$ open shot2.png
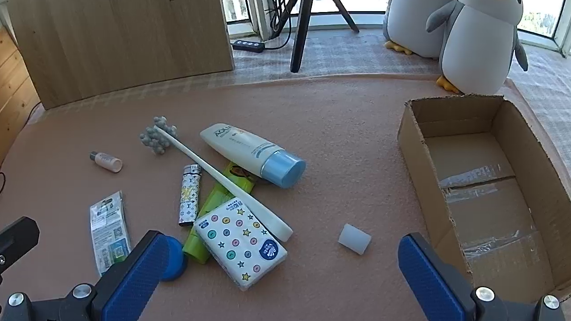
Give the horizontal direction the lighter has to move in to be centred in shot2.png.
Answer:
Right.
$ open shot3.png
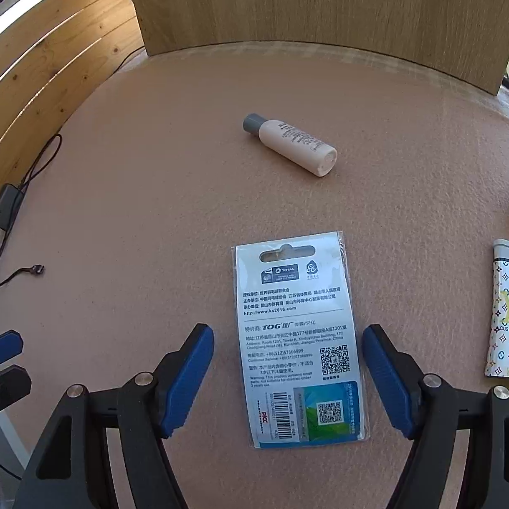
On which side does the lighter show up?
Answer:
Right.
